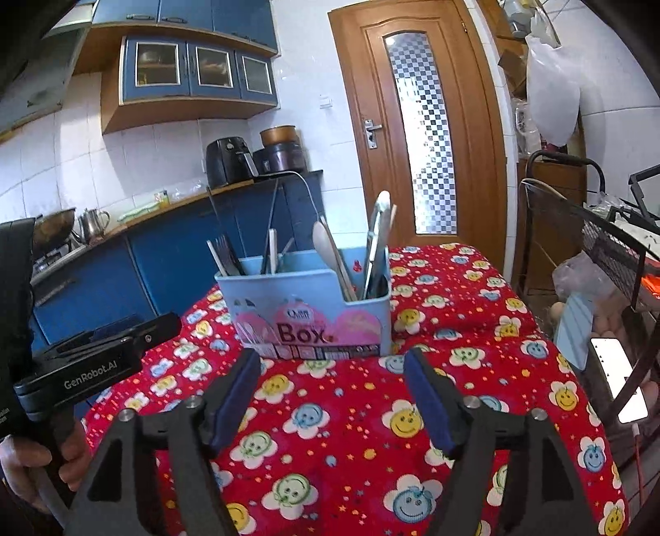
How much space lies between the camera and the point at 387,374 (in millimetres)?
236

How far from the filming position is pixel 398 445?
16.3cm

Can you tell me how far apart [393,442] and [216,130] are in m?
1.777

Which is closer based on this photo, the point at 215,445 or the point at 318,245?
the point at 215,445

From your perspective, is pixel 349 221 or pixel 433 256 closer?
pixel 433 256

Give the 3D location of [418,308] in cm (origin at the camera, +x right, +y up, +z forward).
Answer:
(11.7, -2.9, 32.3)

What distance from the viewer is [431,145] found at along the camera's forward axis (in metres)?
1.161

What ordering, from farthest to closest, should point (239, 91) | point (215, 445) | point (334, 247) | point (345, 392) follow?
1. point (239, 91)
2. point (334, 247)
3. point (345, 392)
4. point (215, 445)

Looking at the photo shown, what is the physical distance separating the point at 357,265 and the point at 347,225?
4.574 feet

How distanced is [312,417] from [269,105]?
175.3 cm

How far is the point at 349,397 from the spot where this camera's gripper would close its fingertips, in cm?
11.4

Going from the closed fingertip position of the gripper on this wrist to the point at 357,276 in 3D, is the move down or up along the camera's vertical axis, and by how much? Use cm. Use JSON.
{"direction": "up", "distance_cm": 4.8}

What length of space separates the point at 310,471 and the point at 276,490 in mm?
32

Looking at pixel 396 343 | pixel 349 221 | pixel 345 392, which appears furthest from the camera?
pixel 349 221

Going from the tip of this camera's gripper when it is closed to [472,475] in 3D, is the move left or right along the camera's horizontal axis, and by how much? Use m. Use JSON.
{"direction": "right", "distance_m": 0.034}

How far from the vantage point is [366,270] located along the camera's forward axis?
0.272 m

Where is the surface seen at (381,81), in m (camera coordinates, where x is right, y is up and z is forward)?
(0.285, 1.164, 1.061)

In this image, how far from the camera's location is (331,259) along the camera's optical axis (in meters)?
0.282

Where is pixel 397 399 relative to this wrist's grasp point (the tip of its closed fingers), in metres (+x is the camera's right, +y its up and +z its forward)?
(0.058, -0.064, 0.076)

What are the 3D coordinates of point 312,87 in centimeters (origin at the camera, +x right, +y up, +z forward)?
(-11.4, 126.3, 123.4)

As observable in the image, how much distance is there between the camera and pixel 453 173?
1185mm

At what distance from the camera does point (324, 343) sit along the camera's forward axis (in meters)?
0.268

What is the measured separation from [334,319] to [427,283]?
0.204 metres

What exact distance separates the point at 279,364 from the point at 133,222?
0.646 meters

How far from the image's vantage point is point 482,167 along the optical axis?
1.088 metres

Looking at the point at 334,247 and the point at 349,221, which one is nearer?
the point at 334,247

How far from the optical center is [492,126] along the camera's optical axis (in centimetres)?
94.5
